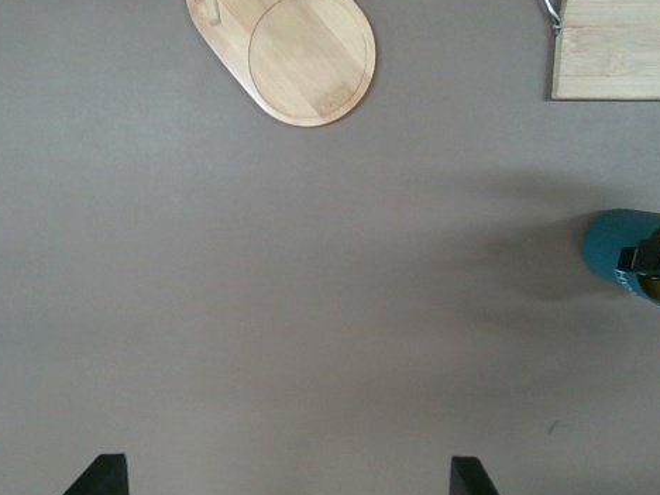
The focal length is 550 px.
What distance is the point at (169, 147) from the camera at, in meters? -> 0.591
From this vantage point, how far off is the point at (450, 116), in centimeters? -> 57.3
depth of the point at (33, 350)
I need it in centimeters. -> 63.2
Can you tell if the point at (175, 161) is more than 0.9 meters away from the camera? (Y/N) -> N
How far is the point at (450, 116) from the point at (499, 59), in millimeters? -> 72
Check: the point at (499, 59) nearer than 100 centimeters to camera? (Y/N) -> Y
